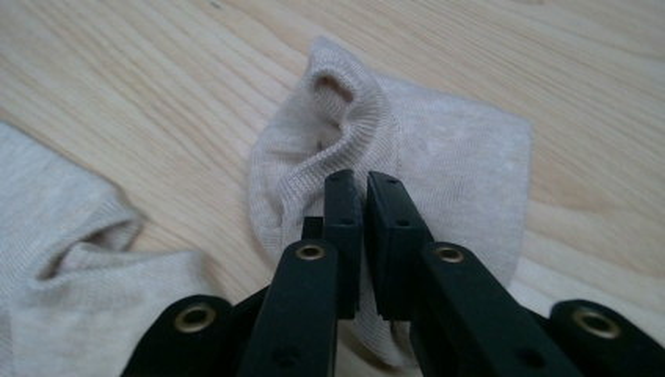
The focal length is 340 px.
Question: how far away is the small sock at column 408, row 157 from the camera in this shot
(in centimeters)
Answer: 11.0 centimeters

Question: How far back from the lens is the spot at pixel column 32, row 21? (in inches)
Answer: 5.9 inches

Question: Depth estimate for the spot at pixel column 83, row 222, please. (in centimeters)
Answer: 10.5 centimeters

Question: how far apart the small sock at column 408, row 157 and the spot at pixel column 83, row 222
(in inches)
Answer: 4.1 inches

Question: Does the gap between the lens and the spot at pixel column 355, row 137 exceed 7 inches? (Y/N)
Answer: N

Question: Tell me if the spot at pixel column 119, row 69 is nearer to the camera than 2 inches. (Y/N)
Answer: N

